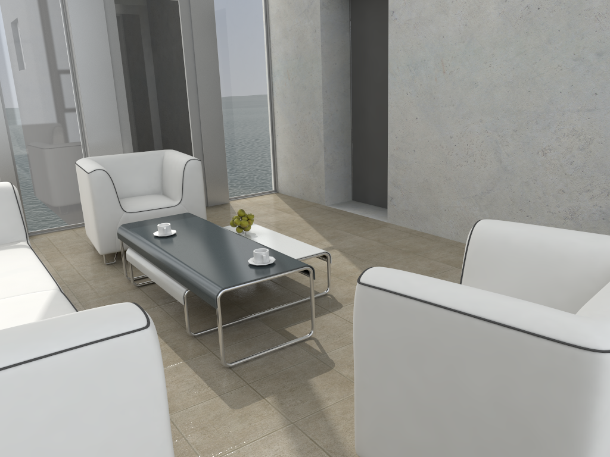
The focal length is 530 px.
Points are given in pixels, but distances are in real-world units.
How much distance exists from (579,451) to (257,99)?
5075mm

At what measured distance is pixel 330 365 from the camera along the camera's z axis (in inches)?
93.2

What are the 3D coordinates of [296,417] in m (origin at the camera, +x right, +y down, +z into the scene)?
(-0.03, 0.72, 2.01)

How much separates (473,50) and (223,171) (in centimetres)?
284

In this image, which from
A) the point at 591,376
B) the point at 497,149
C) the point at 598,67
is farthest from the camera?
the point at 497,149

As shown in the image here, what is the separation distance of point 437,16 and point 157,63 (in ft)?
8.54

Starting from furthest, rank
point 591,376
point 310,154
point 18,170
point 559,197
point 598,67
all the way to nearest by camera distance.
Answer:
1. point 310,154
2. point 18,170
3. point 559,197
4. point 598,67
5. point 591,376

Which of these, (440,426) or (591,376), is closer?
(591,376)

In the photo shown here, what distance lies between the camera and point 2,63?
14.2 ft

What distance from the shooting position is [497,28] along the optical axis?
3.45m

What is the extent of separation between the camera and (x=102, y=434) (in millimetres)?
1260

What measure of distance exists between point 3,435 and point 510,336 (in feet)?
3.71

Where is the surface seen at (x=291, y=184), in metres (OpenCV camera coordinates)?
(-0.15, -0.48, 5.83)

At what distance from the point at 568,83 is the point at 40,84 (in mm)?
4072

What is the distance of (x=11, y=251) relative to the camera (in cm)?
293

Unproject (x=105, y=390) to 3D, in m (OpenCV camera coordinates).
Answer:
(-0.47, 0.38, 1.24)

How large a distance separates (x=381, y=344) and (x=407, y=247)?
2.53 meters

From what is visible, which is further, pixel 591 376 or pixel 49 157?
pixel 49 157

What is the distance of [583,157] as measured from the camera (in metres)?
3.15

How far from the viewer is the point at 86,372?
121 cm

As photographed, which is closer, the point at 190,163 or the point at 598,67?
the point at 598,67

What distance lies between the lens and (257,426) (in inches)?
77.5

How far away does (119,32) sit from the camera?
4706 millimetres
